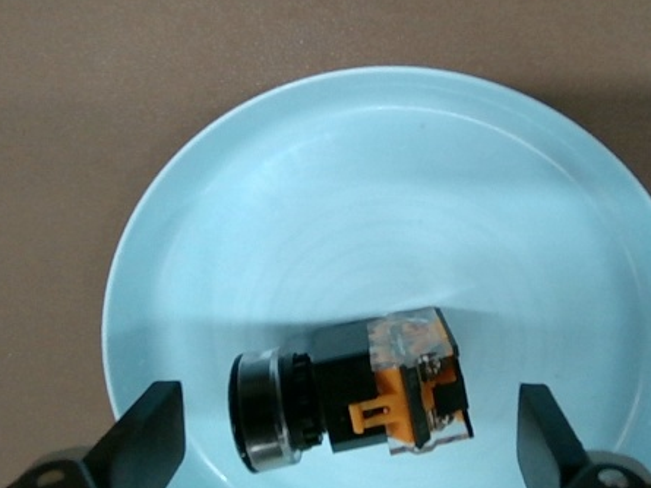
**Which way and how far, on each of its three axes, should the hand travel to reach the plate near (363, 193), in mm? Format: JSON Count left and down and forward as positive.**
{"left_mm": -3, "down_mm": -63, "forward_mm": 23}

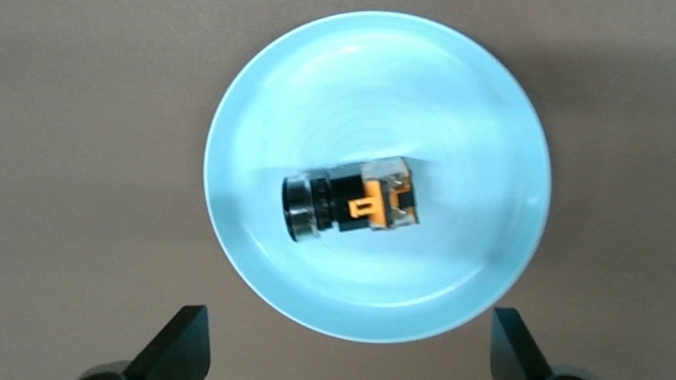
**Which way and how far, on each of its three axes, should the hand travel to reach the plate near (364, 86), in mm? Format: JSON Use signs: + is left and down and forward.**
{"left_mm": -2, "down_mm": -89, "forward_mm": 104}

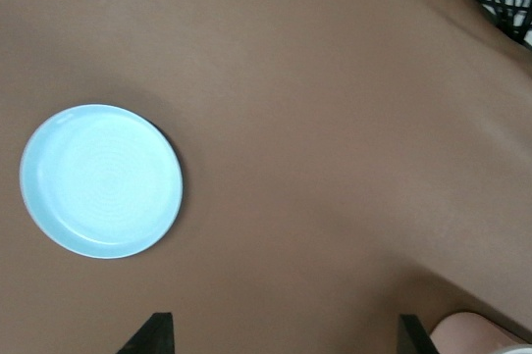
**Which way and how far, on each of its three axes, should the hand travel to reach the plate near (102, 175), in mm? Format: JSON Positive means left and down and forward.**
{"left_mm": 243, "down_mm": -56, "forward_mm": 304}

